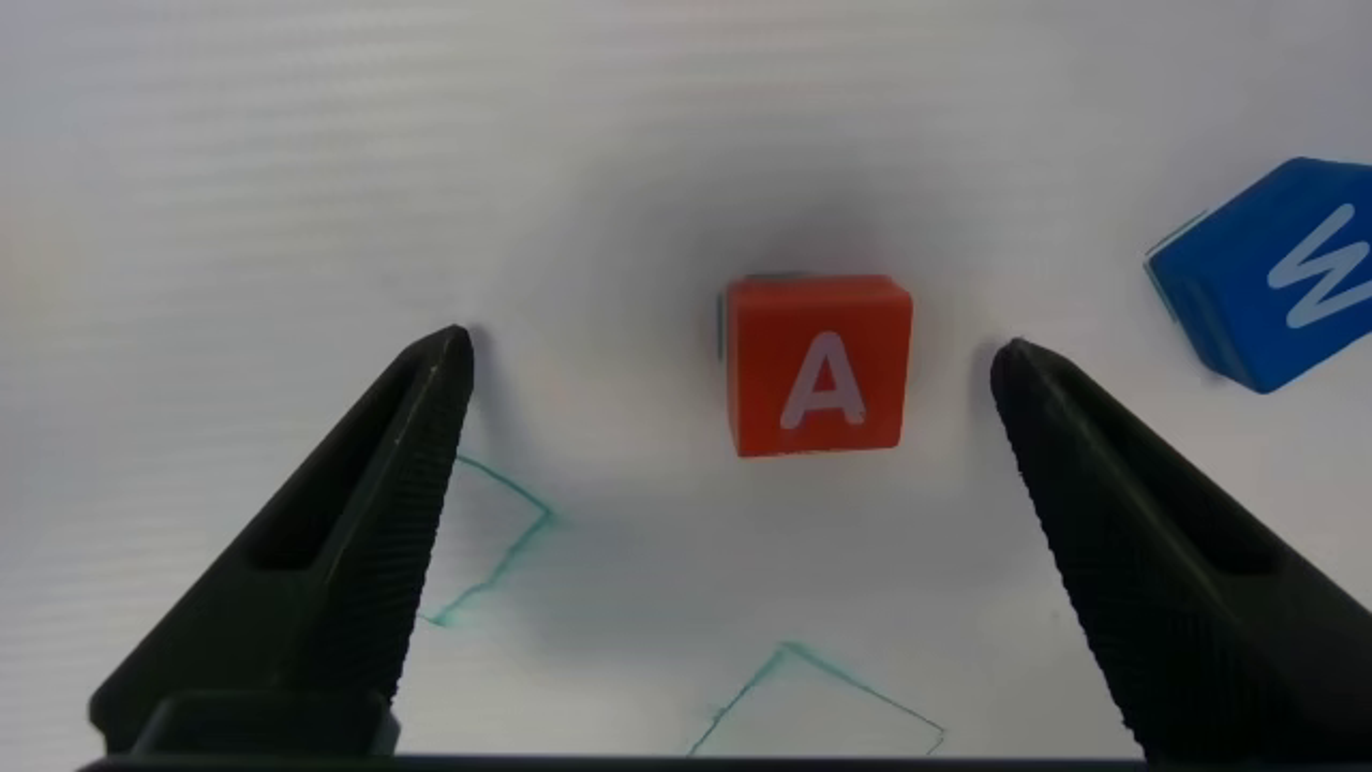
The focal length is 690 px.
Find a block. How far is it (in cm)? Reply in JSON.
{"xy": [817, 367], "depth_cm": 11.8}
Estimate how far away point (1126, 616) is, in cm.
8.7
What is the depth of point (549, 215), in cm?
12.1
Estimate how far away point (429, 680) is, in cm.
16.1
